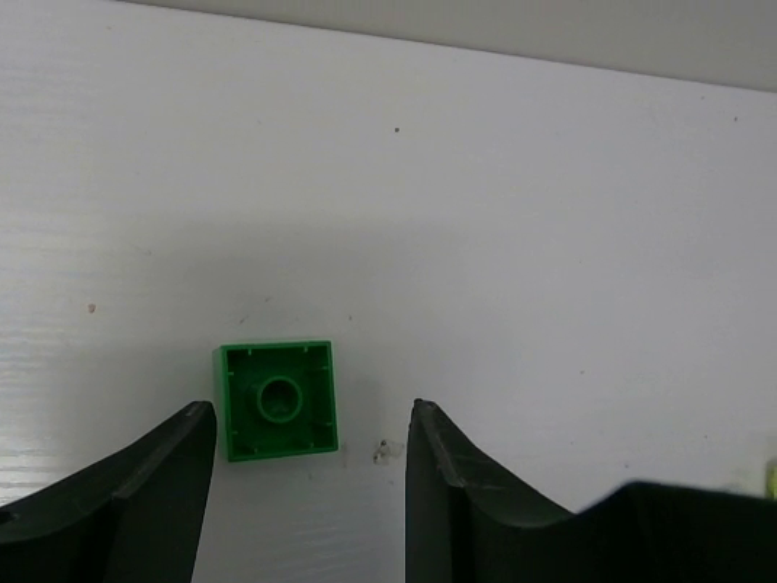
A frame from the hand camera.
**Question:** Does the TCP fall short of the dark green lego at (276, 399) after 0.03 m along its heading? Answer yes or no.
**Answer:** No

